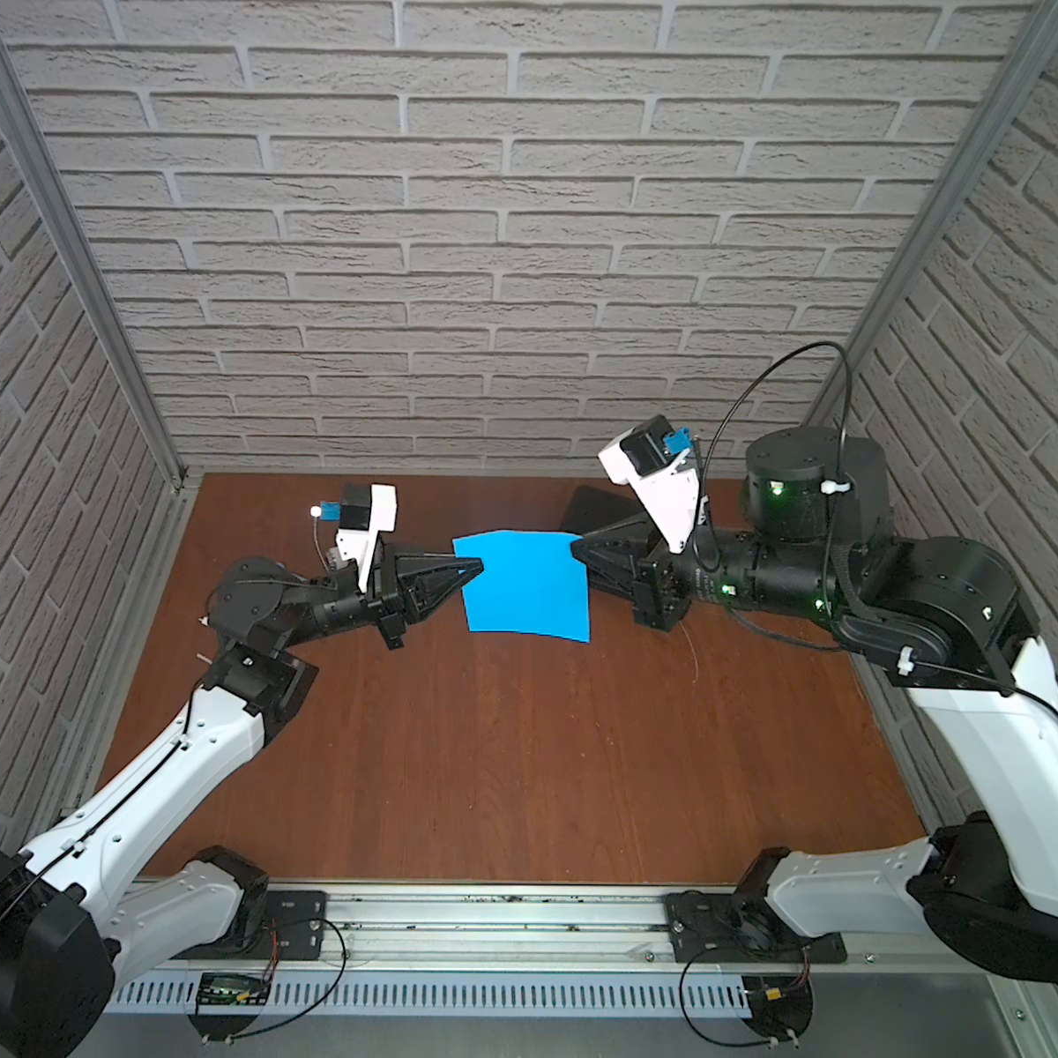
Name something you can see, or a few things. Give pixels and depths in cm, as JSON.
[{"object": "right small connector board", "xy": [779, 1004], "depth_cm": 72.0}, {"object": "aluminium front rail", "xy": [374, 927], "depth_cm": 77.1}, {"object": "left small circuit board", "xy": [234, 989], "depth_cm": 73.8}]
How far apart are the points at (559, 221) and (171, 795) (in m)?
0.848
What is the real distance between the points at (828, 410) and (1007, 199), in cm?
38.4
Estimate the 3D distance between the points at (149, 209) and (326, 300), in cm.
26.4
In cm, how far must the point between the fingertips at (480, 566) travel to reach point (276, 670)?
20.6
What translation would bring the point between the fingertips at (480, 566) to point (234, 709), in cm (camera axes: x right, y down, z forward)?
-20.7, 11.7, -5.4
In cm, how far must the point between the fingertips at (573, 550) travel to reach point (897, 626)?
24.5
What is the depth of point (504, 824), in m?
0.834
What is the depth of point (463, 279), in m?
0.967
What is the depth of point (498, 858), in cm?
80.8
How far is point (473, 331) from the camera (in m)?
1.038
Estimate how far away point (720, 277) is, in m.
0.966
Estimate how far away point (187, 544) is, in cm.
113.4
